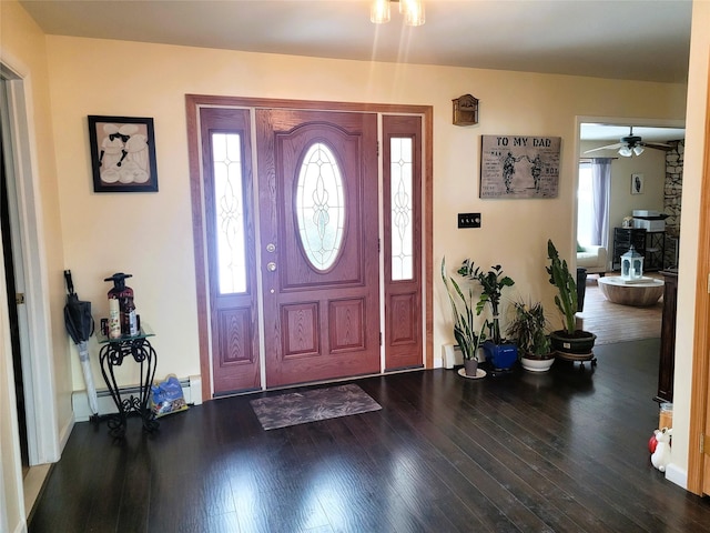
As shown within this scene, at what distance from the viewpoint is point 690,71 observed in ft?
7.76

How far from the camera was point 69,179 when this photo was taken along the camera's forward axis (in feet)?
10.8

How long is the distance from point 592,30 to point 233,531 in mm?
3463

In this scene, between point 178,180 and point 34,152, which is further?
point 178,180

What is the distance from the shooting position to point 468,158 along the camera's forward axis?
4.27 m

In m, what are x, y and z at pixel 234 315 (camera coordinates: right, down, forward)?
(-0.87, 0.36, 3.76)

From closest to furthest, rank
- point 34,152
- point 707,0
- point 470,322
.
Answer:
point 707,0 < point 34,152 < point 470,322

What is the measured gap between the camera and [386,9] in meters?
2.51

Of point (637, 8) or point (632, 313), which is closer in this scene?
point (637, 8)

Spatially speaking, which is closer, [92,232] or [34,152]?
[34,152]

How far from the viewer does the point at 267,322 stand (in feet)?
12.6

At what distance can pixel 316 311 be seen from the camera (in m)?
3.97

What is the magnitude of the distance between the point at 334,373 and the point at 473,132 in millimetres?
2241

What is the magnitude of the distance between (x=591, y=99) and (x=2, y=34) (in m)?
4.33

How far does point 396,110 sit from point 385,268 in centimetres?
122

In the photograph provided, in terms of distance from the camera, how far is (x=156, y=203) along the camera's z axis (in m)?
3.46

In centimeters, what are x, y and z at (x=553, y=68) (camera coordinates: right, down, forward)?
(162, -162, 425)

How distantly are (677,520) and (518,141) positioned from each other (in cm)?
302

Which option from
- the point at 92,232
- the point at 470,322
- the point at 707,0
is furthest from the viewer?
the point at 470,322

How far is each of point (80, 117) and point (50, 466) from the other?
207 cm

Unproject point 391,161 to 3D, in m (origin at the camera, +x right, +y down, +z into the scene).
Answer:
(0.28, -0.82, 4.05)

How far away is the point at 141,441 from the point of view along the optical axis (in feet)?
10.1

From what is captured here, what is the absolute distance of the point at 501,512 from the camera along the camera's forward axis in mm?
2309
